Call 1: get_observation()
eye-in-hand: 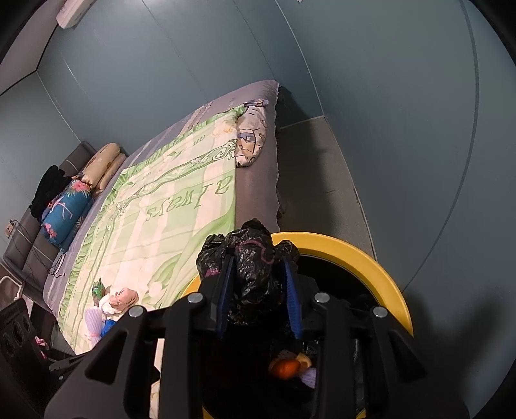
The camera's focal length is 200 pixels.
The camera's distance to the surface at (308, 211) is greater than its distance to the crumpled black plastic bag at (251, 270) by 827 millimetres.
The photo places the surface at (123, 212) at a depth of 731 millimetres.
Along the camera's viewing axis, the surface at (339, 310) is 68 millimetres out.
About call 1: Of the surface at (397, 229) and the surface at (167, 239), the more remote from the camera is the surface at (167, 239).
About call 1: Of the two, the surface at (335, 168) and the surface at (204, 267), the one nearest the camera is the surface at (204, 267).
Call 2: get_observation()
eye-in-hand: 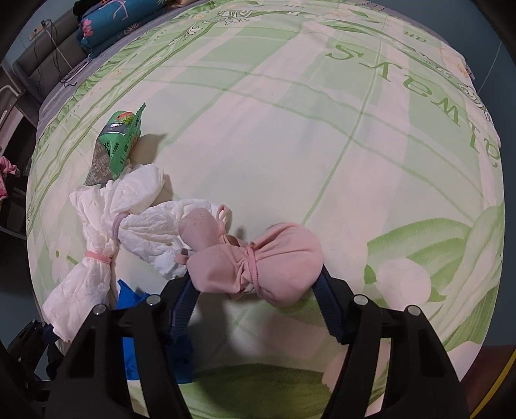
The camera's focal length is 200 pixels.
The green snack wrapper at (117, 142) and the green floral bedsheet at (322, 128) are 178 millimetres apart.
